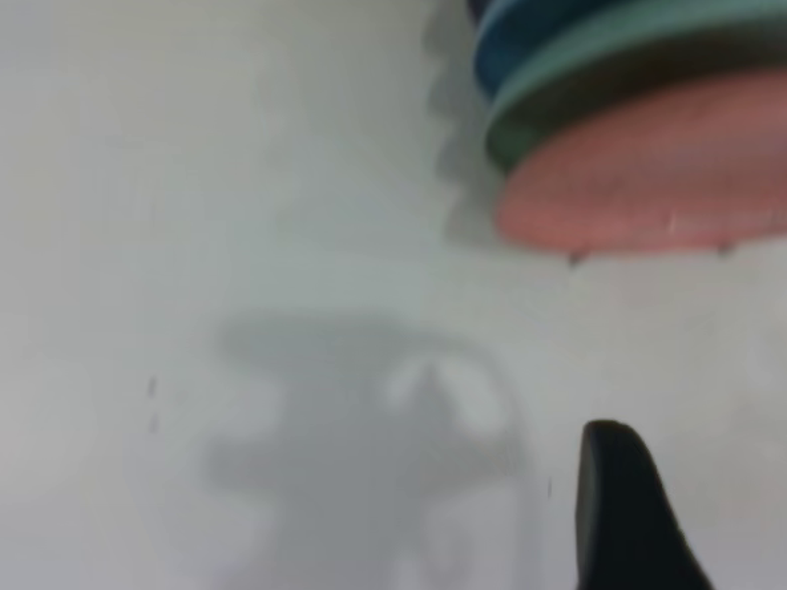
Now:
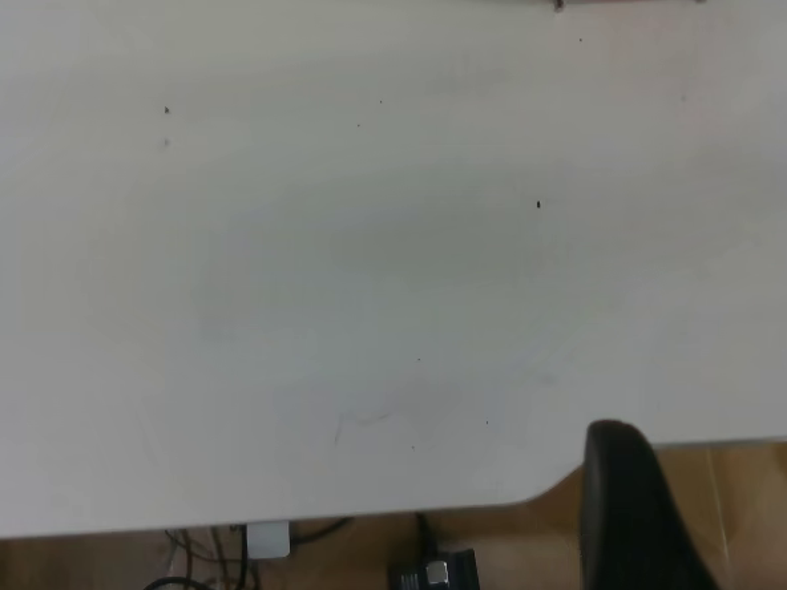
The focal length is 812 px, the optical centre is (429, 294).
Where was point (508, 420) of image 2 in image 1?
out of view
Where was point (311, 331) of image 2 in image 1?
out of view
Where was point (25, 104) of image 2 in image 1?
out of view
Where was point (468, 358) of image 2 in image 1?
out of view
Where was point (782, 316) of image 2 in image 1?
out of view
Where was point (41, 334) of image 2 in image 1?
out of view
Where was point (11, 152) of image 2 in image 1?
out of view
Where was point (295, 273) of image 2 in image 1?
out of view
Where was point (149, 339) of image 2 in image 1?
out of view
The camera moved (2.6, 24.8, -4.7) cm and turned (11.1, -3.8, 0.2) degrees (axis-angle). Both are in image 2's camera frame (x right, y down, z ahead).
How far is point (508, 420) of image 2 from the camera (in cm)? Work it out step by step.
Match in image 1: out of view, so can't triangulate
Depth by eye ≈ 40.8 cm
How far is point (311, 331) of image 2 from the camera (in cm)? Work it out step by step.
Match in image 1: out of view, so can't triangulate
Depth by eye ≈ 42.1 cm
